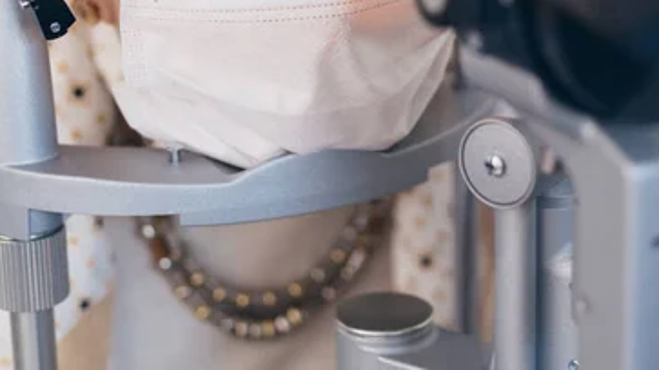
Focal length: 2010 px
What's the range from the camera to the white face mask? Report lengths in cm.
78.0 centimetres
